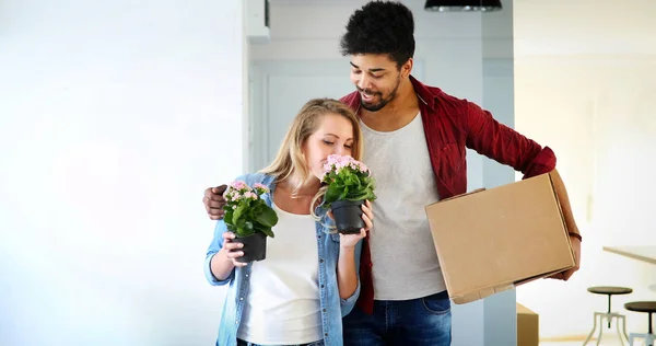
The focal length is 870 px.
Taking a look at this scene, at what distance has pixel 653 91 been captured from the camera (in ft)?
11.5

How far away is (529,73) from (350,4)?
791 millimetres

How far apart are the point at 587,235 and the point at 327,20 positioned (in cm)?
139

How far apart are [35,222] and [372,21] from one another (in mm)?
1772

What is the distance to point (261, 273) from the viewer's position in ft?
6.63

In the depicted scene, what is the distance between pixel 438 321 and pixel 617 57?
5.76 ft

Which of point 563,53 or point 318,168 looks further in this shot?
point 563,53

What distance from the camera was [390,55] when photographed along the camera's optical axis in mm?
2242

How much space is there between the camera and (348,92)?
3.71 metres

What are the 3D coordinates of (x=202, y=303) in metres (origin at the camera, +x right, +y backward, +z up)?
(-0.48, -3.36, -0.50)

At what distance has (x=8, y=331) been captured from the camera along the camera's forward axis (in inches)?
134

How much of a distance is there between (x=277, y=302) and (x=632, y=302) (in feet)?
6.82

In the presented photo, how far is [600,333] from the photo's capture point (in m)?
3.55

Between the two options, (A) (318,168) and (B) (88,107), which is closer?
(A) (318,168)

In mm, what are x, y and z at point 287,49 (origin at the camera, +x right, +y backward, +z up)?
(-172, -3676, 517)

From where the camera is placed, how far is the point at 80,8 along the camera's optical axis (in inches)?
131

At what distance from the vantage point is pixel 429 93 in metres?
2.31

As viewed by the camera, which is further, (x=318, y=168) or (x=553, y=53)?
(x=553, y=53)

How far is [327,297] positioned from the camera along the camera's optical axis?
6.59 ft

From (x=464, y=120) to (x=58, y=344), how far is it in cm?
194

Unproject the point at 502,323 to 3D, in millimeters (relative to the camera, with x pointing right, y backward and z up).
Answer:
(727, -3645, -627)
